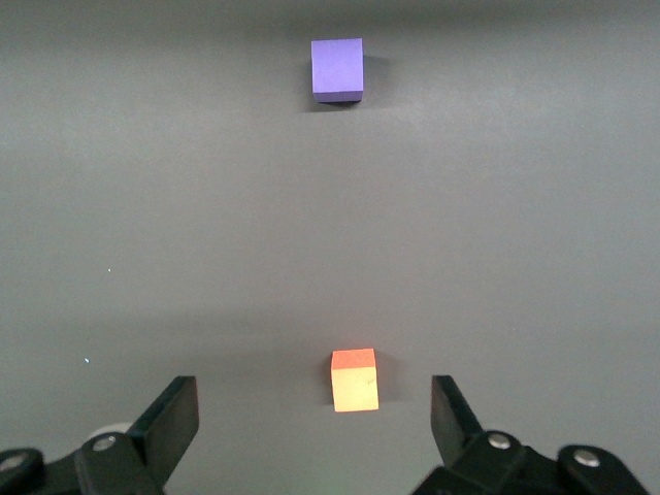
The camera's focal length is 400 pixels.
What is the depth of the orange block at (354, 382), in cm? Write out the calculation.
True span ≈ 8.3 cm
Endpoints: (352, 350), (356, 410)
Span in pixels = √((356 - 352)² + (410 - 350)²) = 60 px
Depth = focal length × true span / span in pixels = 400 × 8.3 / 60 = 55.3 cm
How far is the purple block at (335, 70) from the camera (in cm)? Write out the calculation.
True span ≈ 6.2 cm
Endpoints: (311, 71), (363, 70)
Span in pixels = √((363 - 311)² + (71 - 70)²) = 52 px
Depth = focal length × true span / span in pixels = 400 × 6.2 / 52 = 47.7 cm
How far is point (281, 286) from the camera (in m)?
0.579
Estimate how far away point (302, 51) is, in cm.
52.5
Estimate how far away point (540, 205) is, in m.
0.545
